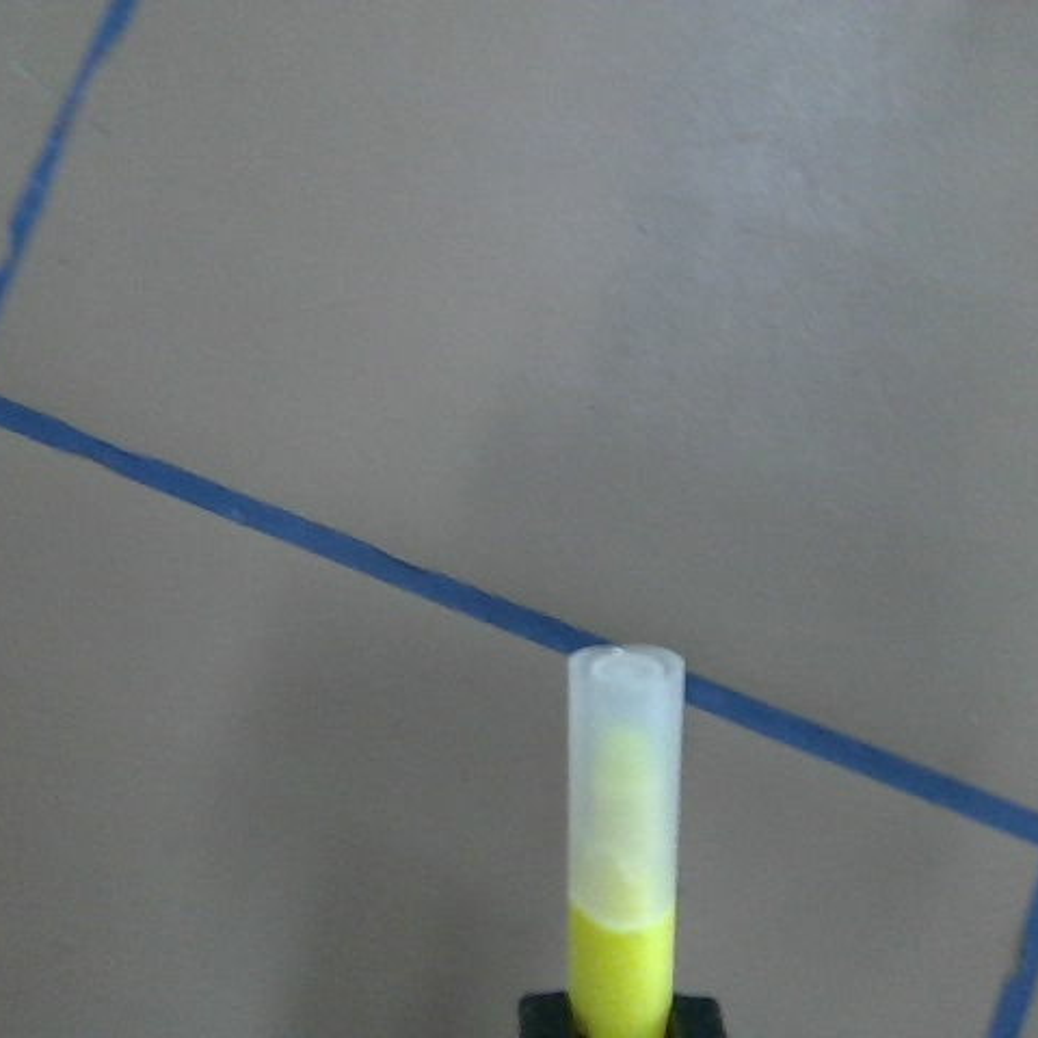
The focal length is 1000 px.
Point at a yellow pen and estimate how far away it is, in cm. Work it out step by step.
Pixel: (623, 868)
Edges: (567, 841), (677, 841)
Size in pixels = 677 - 567 = 110 px
Real size ≈ 1.6 cm
Distance from the camera = focal length · real size / size in pixels = 1000 · 1.6 / 110 = 14.5 cm
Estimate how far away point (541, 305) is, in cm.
34.6
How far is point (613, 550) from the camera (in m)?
0.34
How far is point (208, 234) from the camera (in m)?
0.35
